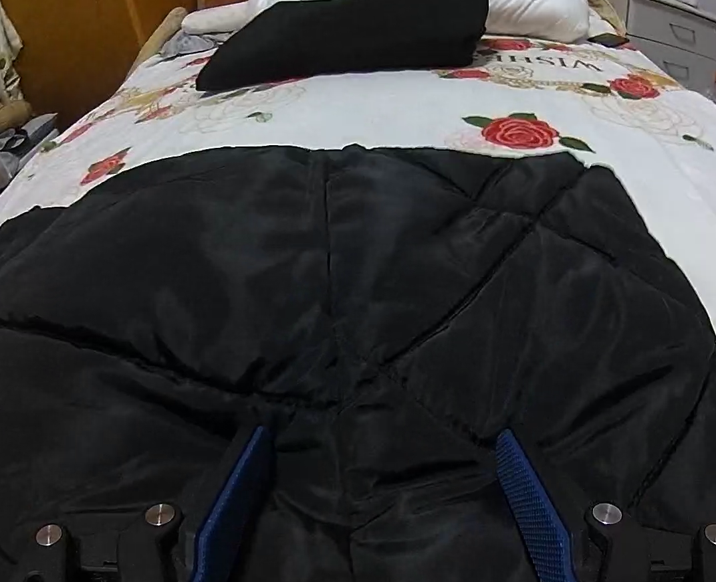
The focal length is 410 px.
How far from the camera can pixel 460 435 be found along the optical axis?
0.344 feet

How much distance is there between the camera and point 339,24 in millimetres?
598

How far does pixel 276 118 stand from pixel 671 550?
564mm

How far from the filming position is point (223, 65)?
0.658 meters

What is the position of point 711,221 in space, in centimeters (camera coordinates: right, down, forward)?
(31.4, -7.3, 26.4)

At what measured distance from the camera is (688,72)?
84.6 centimetres

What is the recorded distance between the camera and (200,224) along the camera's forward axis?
140 mm

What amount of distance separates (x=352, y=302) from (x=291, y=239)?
33 mm

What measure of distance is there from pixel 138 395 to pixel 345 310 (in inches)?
2.82

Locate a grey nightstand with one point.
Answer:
[676,31]

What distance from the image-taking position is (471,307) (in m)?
0.122

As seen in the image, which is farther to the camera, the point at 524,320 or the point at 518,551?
the point at 524,320

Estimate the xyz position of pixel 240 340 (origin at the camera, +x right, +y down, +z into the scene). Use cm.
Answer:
(-3.6, 1.5, 12.2)

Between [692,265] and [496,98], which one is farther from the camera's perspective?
[496,98]

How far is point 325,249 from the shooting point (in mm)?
137

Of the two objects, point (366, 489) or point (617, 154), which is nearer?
point (366, 489)

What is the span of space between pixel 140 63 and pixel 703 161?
1.488m

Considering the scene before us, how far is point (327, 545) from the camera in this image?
86 millimetres
